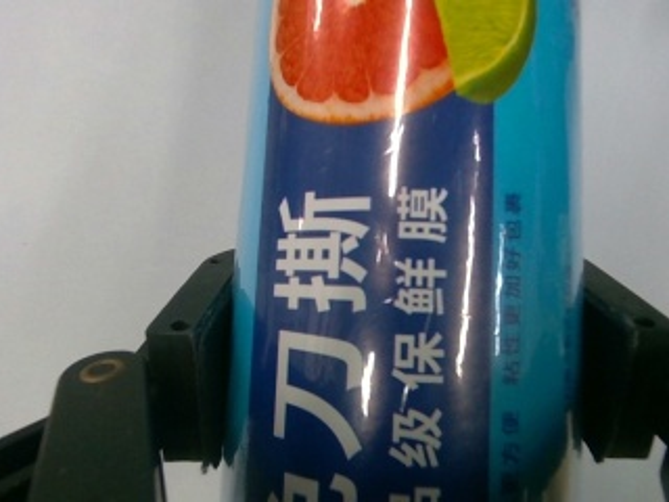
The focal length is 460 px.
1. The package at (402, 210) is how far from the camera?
62 mm
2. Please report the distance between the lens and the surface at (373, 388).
61 mm
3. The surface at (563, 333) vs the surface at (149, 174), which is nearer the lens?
the surface at (563, 333)
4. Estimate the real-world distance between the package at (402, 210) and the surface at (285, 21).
35 mm
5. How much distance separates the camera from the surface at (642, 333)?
67 mm
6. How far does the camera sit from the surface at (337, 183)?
65 mm
